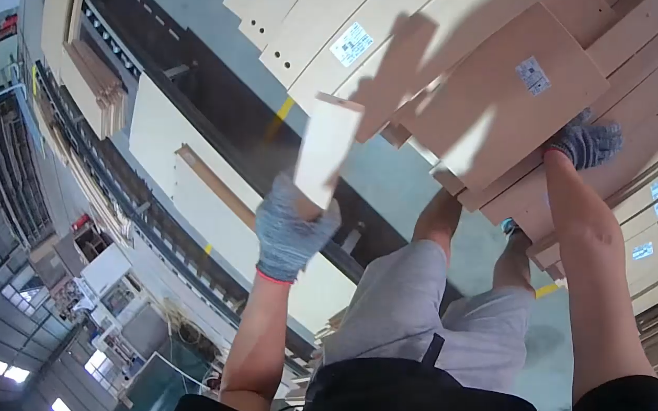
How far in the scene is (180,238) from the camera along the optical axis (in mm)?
2564

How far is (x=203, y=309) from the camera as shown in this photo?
231.2cm

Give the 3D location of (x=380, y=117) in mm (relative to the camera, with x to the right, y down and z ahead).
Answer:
(78, -137, 484)

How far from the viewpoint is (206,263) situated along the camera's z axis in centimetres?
246.9

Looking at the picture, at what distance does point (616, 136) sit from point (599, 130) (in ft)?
0.156

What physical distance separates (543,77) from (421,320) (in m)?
0.498

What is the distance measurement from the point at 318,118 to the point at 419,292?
1.427 ft

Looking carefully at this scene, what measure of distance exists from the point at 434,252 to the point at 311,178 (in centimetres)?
45.7

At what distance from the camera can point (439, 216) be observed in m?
0.903

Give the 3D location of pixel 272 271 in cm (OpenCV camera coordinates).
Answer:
(-7.7, 8.7, 42.1)

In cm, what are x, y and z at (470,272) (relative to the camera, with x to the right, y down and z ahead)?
(62.7, 30.4, 131.8)

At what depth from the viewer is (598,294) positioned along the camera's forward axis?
227 mm

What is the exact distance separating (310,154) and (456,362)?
0.453 metres

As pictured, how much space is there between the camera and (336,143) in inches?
13.48

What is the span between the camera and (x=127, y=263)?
346.0 cm

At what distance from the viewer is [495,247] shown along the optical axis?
47.64 inches

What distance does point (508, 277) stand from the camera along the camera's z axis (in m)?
0.841
